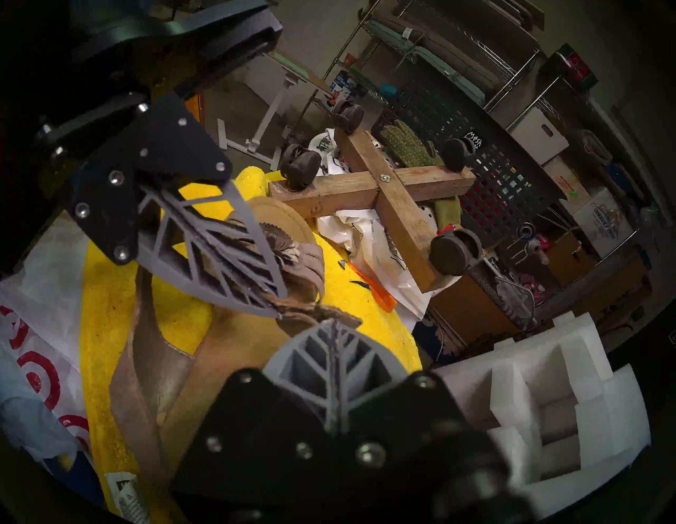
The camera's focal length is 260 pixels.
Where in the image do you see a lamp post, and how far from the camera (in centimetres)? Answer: not in the image
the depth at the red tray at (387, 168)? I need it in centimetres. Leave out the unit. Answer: can't see any red tray
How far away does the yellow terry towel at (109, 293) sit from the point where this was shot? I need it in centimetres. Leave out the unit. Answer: 15.4
